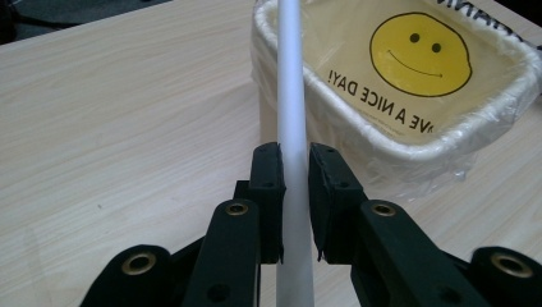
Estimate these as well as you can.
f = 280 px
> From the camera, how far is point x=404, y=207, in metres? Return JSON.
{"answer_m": 0.284}
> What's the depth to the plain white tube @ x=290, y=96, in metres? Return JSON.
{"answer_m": 0.131}
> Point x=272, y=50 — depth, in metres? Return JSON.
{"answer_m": 0.180}
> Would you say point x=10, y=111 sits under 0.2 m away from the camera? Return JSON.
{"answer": false}
